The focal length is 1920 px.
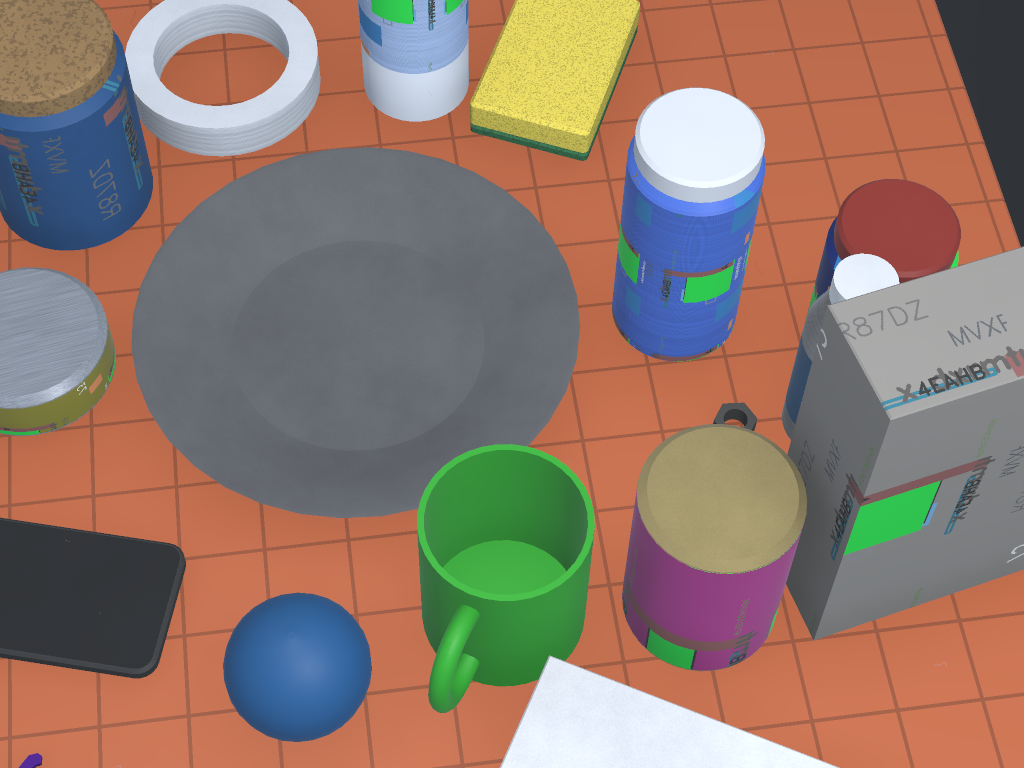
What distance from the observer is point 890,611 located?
36.13 inches

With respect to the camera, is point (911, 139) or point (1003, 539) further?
point (911, 139)

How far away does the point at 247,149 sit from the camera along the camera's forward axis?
1066 mm

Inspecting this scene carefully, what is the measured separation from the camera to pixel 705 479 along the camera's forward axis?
32.84 inches

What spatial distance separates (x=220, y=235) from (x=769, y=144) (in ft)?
1.02

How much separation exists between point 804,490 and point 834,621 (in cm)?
9.6

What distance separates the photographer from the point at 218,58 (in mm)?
1106

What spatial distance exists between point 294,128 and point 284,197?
0.203 feet

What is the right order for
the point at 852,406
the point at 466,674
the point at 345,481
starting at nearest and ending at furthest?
1. the point at 852,406
2. the point at 466,674
3. the point at 345,481

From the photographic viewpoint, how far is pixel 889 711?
2.938ft

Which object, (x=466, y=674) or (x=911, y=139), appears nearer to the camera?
(x=466, y=674)

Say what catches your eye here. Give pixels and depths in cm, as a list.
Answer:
- sponge (554, 73): 107.1 cm
- jar (687, 222): 89.2 cm

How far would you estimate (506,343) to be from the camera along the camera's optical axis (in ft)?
3.26

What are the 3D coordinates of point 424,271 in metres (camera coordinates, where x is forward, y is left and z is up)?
(1.022, 0.047, 0.060)

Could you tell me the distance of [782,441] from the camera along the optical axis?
0.97m

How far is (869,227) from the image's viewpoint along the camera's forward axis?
92.2 centimetres

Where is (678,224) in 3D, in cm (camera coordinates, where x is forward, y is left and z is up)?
(89.5, -7.8, 7.4)

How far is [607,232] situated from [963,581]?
0.27m
